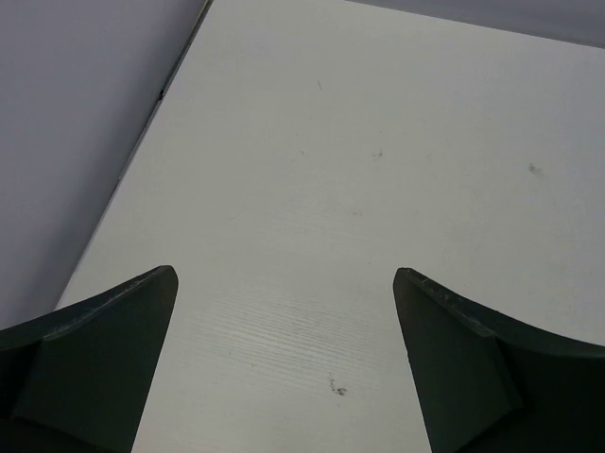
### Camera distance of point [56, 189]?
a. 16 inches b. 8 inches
a

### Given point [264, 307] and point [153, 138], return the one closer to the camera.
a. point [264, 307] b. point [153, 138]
a

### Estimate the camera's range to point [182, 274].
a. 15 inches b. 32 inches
a

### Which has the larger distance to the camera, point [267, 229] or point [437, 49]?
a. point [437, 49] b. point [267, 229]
a

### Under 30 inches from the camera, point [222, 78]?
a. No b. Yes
b

